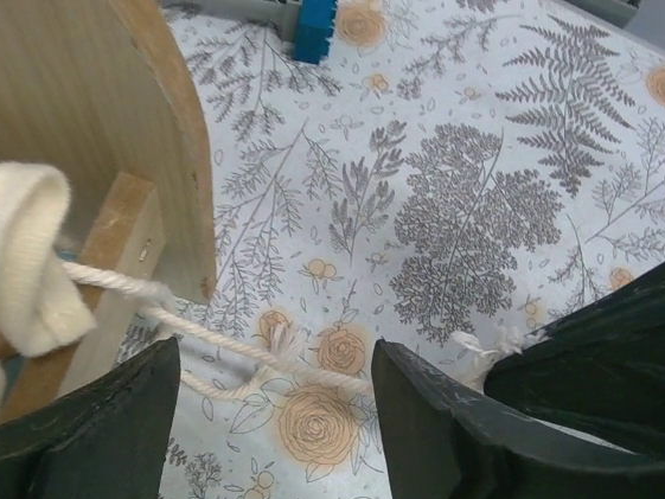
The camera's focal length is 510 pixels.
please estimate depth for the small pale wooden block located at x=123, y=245 159 millimetres
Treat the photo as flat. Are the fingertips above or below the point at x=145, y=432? Above
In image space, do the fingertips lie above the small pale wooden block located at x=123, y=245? No
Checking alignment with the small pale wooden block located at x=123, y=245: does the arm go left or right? Left
